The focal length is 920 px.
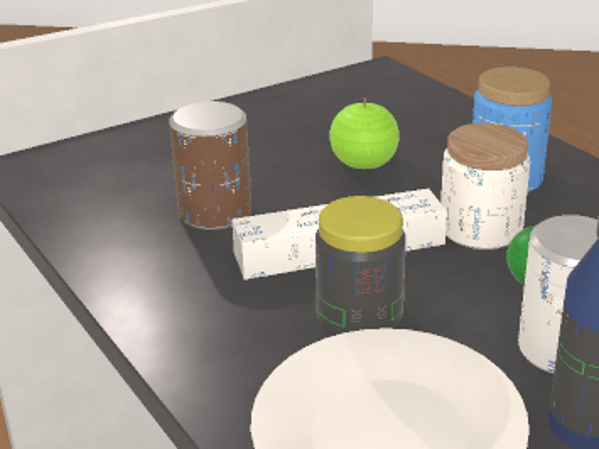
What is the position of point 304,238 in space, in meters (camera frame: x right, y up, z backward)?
(0.005, -0.013, -0.844)

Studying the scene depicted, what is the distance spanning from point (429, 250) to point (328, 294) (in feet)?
0.543

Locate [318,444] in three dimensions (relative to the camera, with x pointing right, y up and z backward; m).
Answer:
(0.014, -0.157, -0.664)

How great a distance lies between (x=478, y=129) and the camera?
877mm

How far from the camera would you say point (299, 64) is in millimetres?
1314

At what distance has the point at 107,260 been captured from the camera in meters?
0.884

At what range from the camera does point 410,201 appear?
886mm

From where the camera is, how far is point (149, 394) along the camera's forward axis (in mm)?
731

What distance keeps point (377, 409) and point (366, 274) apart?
0.106m

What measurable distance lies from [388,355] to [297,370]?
0.075m

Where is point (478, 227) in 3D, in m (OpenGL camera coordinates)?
(0.170, -0.003, -0.862)

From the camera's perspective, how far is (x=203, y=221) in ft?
3.011

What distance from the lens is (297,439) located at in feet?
2.177

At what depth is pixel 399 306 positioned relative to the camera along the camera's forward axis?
2.521 feet

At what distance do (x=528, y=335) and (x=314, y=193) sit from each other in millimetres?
333

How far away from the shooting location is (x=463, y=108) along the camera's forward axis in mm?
1165
